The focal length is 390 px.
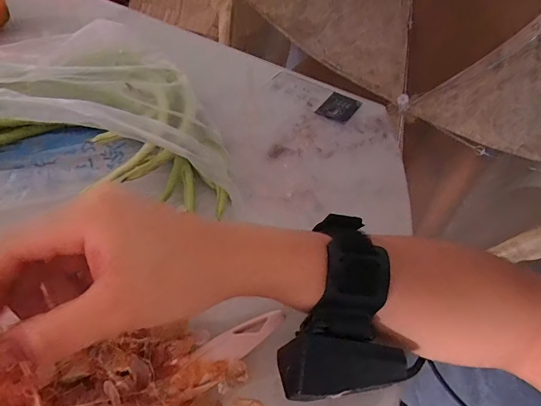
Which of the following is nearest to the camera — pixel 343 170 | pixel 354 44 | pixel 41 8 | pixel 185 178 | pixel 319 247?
pixel 319 247

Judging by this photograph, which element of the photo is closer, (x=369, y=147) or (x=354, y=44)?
(x=369, y=147)

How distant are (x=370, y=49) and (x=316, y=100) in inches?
21.50

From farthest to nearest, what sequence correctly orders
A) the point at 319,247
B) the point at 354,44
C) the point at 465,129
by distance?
the point at 354,44, the point at 465,129, the point at 319,247

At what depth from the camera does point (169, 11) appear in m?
0.972

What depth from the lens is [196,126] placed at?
32.6 centimetres

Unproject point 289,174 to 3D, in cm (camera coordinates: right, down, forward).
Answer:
(1.8, -2.7, 36.7)

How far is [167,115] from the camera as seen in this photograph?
1.072 ft

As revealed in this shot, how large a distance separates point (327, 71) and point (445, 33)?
1.126 feet

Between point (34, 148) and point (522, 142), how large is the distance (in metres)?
0.784

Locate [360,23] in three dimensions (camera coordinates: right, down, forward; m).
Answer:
(0.205, -0.409, 0.899)

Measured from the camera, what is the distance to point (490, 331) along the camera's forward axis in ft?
0.794

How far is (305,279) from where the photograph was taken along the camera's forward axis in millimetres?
210

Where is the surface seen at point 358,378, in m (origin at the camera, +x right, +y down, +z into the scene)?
(0.050, 0.100, 0.225)

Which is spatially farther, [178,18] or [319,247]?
[178,18]

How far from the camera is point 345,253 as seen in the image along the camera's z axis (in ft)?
0.712

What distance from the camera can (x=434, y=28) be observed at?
104.6 centimetres

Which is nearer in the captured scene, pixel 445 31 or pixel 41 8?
pixel 41 8

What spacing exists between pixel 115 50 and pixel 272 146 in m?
0.171

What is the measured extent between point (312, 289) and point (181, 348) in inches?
3.63

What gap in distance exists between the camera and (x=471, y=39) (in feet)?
3.005

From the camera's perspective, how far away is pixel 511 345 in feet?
0.797

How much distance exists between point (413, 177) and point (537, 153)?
0.237 meters
